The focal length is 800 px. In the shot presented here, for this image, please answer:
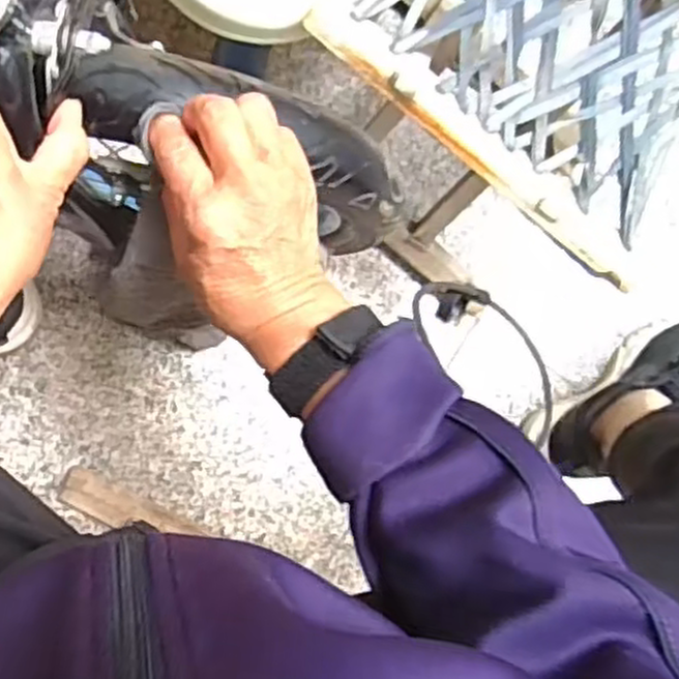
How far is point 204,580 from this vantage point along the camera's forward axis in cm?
23.4

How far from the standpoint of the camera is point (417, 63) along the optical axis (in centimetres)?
54.9

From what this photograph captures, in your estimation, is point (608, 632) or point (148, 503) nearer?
point (608, 632)

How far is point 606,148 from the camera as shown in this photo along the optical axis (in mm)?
579

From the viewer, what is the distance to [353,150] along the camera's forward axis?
463 mm

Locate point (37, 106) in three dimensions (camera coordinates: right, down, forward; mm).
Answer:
(-146, -113, 371)

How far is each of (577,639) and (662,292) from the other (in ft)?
2.103

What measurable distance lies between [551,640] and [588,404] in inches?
19.88

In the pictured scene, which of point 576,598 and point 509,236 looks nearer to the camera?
point 576,598

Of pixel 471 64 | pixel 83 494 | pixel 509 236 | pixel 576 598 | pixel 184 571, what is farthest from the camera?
pixel 509 236

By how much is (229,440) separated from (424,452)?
0.424 metres

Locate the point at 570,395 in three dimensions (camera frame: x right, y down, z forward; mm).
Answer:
(227, 56, 836)

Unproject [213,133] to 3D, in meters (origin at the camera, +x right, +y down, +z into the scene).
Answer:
(-0.057, -0.094, 0.358)

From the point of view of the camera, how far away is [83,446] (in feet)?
2.337

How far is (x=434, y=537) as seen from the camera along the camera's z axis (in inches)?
13.03

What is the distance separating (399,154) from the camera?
80.0 cm

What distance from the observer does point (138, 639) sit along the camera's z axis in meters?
0.211

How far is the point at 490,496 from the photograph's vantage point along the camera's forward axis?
0.327 m

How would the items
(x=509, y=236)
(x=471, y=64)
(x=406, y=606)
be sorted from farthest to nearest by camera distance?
(x=509, y=236), (x=471, y=64), (x=406, y=606)

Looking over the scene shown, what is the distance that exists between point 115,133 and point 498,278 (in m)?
0.511

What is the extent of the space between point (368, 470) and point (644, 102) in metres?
0.380

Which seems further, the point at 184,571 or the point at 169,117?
the point at 169,117

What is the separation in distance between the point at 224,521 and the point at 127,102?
1.468 feet
